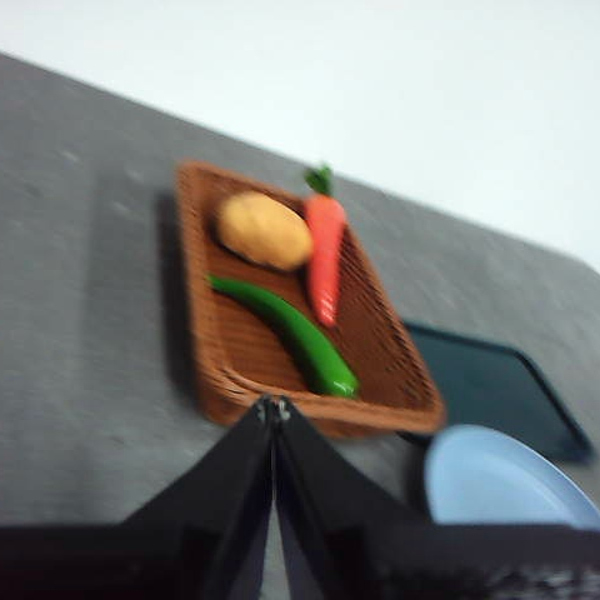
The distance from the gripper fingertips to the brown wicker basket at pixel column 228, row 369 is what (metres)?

Roughly 0.211 m.

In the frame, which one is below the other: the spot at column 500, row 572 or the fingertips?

In the frame, the spot at column 500, row 572 is below the fingertips.

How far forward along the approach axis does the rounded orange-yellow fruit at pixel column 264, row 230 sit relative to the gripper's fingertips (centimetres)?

That'd be 38.8 cm.

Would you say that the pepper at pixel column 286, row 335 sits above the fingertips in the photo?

Yes.

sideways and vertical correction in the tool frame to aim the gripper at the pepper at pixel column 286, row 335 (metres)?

It's 0.010 m right and 0.114 m down.

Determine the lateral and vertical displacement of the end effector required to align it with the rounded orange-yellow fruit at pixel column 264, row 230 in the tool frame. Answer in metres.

Shift 0.009 m left and 0.047 m down.

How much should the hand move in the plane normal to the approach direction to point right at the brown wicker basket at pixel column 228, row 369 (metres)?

You'd move 0.027 m left and 0.083 m down.

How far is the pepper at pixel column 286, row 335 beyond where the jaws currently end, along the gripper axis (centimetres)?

The pepper at pixel column 286, row 335 is 31.1 cm ahead.

